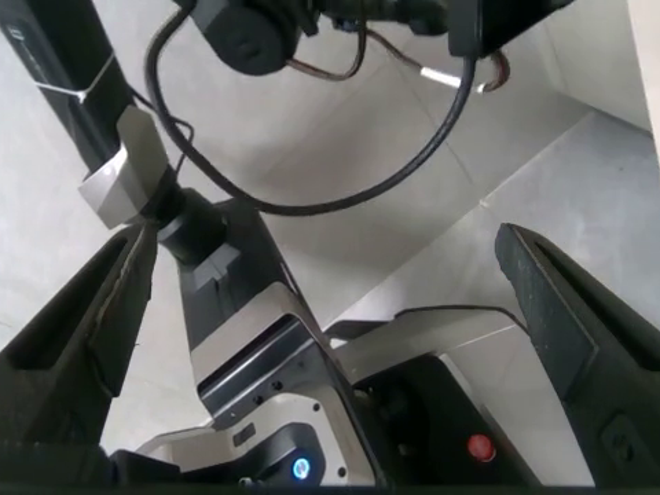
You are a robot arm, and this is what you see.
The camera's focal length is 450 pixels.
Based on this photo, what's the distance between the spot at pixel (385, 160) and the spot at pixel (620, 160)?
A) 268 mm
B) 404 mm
B
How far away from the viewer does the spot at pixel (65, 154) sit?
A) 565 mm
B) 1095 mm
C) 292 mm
A
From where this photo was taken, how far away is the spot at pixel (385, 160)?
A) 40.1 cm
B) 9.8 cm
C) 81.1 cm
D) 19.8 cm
C
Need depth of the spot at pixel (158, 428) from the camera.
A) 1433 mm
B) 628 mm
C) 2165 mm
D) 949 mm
D
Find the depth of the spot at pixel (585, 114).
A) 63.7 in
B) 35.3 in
B
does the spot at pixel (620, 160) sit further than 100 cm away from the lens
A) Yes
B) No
B
